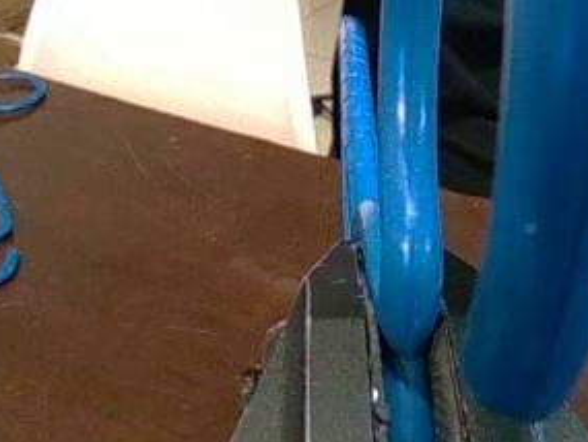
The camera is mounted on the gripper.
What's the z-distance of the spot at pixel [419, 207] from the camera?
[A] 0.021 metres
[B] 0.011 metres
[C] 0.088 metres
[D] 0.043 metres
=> [C] 0.088 metres
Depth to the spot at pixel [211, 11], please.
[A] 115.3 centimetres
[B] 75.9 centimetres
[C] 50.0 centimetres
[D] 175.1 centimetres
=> [B] 75.9 centimetres
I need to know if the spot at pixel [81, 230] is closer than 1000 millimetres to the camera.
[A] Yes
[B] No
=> [A] Yes
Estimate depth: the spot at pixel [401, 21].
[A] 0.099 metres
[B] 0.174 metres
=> [A] 0.099 metres
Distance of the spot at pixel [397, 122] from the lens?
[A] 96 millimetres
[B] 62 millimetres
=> [A] 96 millimetres
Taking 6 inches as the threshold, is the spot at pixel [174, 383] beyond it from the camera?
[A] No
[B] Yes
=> [B] Yes
